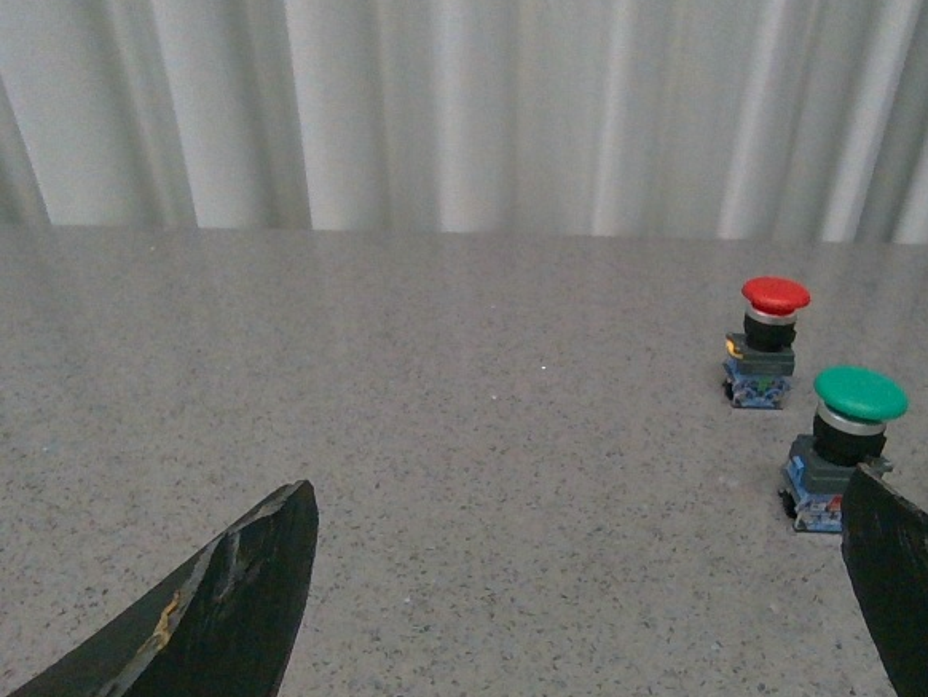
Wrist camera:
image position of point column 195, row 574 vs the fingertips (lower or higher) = lower
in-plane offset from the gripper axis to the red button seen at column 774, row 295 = 0.14 metres right, 0.08 metres down
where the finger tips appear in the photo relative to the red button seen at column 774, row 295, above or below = below
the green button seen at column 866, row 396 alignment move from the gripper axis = 0.15 metres right, 0.08 metres down
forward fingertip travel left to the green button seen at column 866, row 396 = 0.15 metres
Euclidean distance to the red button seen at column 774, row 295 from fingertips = 0.30 metres
